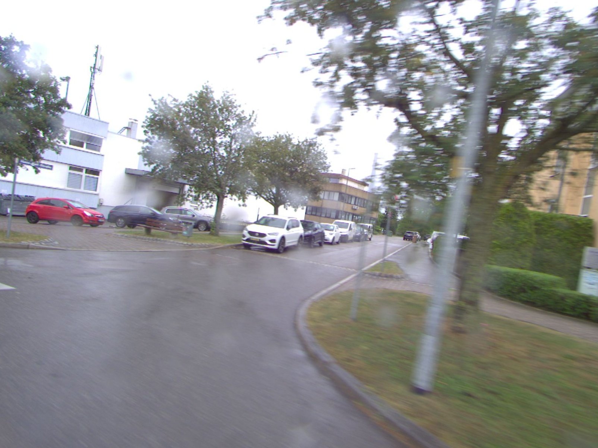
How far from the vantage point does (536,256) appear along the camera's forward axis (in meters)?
14.4

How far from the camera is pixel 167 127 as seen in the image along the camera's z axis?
17380 millimetres

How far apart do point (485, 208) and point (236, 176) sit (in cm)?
1770

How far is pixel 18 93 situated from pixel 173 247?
6.68 metres

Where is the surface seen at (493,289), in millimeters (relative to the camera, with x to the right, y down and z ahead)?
(6601, 2128, 12136)

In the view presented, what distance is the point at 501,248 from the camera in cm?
1298

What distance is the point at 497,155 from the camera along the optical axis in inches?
205

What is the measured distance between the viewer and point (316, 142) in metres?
5.41

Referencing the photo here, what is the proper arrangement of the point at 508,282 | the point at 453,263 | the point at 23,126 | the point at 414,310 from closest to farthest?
the point at 453,263
the point at 414,310
the point at 508,282
the point at 23,126

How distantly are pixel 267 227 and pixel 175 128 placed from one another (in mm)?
6451

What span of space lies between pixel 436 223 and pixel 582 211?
1779cm

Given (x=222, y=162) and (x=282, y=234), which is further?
(x=222, y=162)

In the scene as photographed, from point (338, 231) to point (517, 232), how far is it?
16000mm

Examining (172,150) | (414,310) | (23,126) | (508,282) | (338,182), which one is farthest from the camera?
(338,182)

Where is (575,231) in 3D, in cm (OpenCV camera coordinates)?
(1108, 28, 1423)

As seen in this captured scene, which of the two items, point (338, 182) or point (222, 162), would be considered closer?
point (222, 162)

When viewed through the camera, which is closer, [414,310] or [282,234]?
[414,310]

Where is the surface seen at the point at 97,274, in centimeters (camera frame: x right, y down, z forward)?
(-424, 103, 798)

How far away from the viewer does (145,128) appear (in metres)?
18.4

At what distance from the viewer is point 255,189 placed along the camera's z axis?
22.6m

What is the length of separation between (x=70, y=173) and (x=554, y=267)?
112 feet

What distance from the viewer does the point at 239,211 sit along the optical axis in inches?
1785

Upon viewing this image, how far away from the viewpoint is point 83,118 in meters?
31.4
